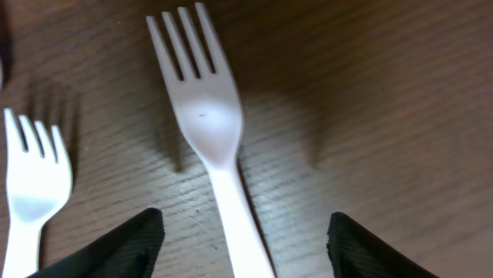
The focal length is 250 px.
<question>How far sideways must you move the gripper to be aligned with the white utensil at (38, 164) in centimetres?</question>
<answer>left 9.1</answer>
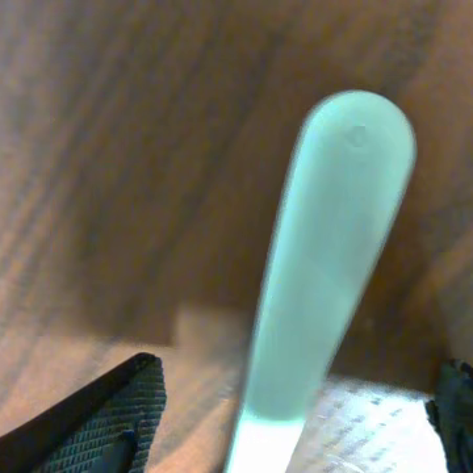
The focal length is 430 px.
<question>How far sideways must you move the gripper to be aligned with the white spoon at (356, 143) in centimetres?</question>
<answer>right 1.2</answer>
